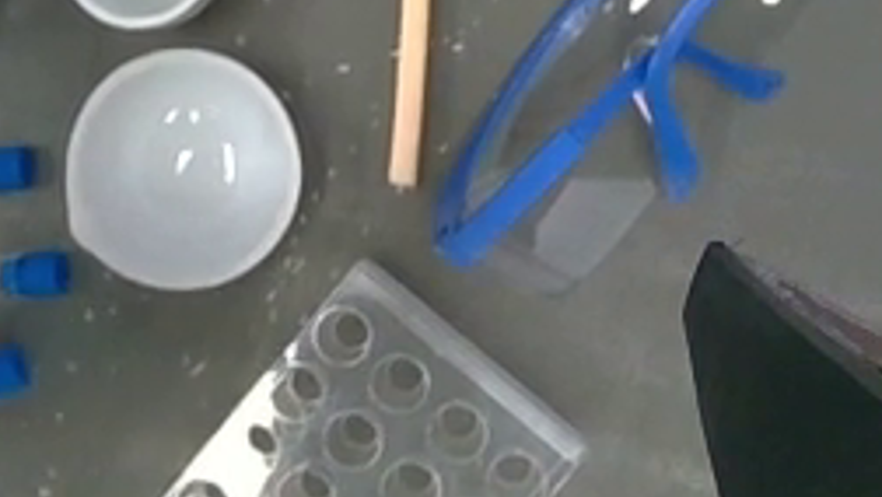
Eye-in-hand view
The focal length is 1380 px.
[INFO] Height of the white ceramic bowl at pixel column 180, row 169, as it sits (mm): 21
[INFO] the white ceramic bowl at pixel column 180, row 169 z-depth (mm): 384
